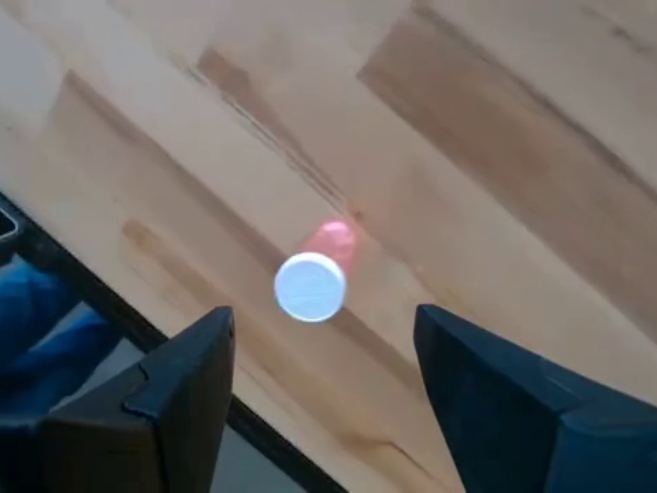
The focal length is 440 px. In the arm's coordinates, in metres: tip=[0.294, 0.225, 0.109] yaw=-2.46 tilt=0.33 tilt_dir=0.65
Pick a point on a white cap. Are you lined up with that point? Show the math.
White cap: pixel (322, 286)
Going straight down, the gripper lands at: (389, 206)
Offset right in the image ≈ -0.013 m
Offset up in the image ≈ -0.011 m
Image right, in the arm's axes = (cos(yaw), sin(yaw)) = (cos(-2.46), sin(-2.46)) = (-0.777, -0.630)
Image up, in the arm's axes = (-sin(yaw), cos(yaw)) = (0.630, -0.777)
Move = offset right × image right + offset up × image up = -0.013 × (-0.777, -0.630) + (-0.011) × (0.630, -0.777) = (0.003, 0.017) m
Goal = tip + move = (0.294, 0.225) + (0.003, 0.017) = (0.297, 0.242) m
Length of the move = √(0.003² + 0.017²) = 0.017 m
Lined up (within 0.02 m)? 0.017 < 0.02, so yes
